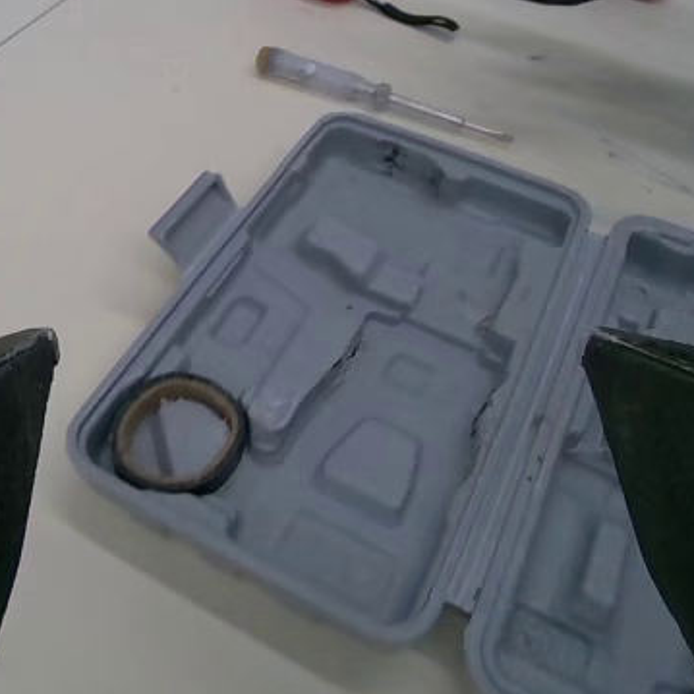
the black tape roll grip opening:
4.2cm.
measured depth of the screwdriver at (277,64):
38.2cm.
